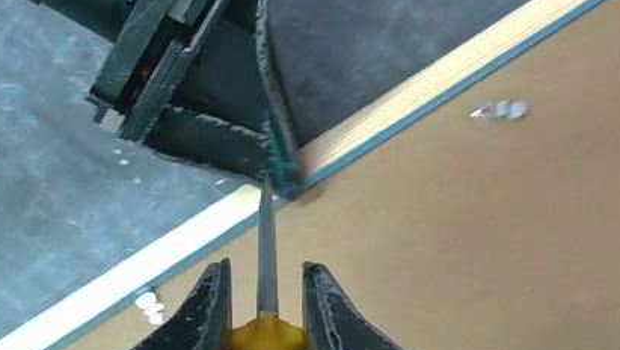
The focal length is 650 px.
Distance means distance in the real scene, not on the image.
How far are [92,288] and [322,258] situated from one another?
0.112 metres

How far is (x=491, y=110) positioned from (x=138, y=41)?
0.531ft

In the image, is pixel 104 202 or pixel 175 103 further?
pixel 104 202

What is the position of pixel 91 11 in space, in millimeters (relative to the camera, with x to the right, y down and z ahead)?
(-81, -60, 240)

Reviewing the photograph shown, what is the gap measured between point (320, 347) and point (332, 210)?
0.685 ft

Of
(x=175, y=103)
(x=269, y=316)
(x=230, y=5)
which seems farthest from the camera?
(x=175, y=103)

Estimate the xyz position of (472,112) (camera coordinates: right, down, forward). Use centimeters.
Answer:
(7.4, -2.8, 30.5)

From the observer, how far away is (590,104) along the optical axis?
0.296 meters

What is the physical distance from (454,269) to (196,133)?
4.93 inches

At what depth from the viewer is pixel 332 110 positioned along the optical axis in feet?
1.079

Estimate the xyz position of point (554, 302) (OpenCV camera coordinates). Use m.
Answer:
(0.101, 0.053, 0.273)

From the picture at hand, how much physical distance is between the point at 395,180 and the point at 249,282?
0.083 meters

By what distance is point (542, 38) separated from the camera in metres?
0.310

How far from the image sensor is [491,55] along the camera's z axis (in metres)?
0.308

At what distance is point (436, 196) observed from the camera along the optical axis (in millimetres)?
296

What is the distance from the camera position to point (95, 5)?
23.7 centimetres

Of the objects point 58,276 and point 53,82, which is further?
point 53,82

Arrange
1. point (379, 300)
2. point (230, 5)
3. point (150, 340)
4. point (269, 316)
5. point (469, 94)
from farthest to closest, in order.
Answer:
point (469, 94)
point (379, 300)
point (230, 5)
point (269, 316)
point (150, 340)

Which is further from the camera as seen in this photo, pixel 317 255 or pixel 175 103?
pixel 317 255

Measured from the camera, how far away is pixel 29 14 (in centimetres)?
38.5

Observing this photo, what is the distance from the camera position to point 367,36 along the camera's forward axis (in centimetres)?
33.7

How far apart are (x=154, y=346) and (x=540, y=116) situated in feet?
0.809

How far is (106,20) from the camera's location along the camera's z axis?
242mm
